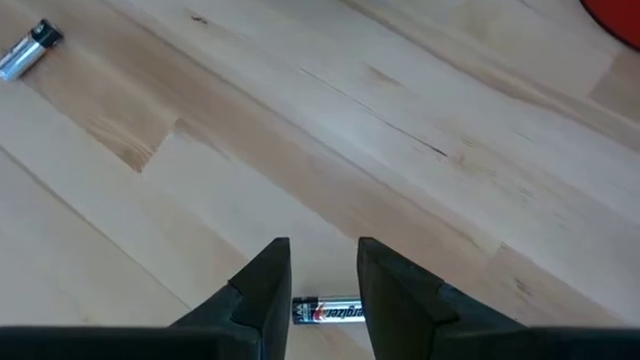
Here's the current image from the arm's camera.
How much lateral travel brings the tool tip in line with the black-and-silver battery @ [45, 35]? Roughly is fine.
17cm to the left
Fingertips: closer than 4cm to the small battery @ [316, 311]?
no
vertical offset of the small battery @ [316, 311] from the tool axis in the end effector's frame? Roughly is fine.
7cm down
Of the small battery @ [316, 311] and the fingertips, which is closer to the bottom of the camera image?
the small battery @ [316, 311]
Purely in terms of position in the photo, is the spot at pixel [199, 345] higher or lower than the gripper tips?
lower
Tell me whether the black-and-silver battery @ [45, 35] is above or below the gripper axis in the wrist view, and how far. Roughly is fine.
7cm up
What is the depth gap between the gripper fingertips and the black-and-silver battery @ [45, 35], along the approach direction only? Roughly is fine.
17cm
